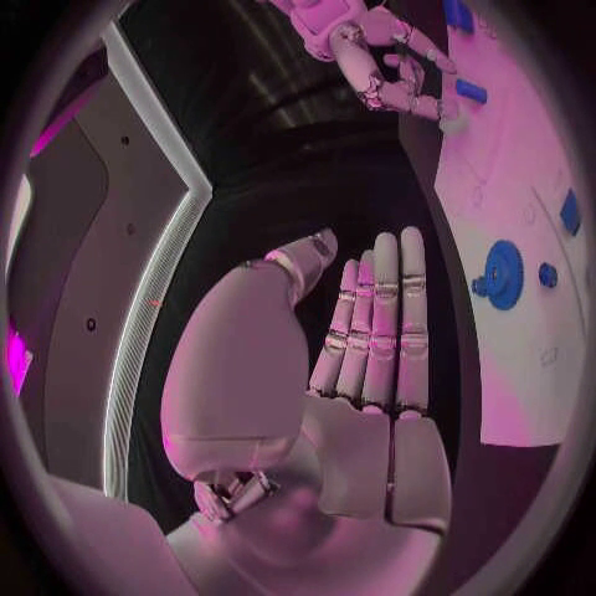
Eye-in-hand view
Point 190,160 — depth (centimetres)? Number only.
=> 135
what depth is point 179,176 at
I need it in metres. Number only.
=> 1.30
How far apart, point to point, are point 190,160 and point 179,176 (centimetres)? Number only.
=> 20
